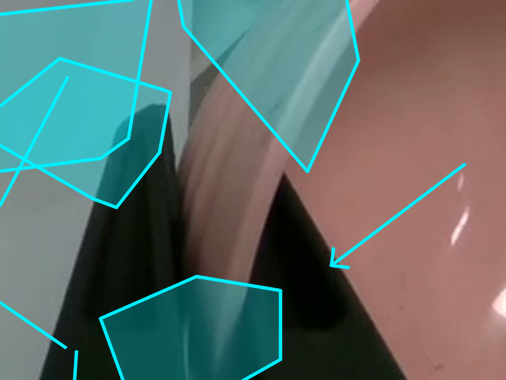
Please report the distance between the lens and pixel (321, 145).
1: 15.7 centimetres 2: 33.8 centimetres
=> 1
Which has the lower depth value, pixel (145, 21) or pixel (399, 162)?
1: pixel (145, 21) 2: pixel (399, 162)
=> 2
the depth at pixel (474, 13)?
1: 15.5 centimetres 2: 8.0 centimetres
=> 1
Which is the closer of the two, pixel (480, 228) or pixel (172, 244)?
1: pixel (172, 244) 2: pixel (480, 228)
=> 1
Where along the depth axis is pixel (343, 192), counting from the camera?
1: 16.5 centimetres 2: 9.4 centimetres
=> 1
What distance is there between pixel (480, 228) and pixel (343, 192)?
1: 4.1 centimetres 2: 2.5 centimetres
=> 1
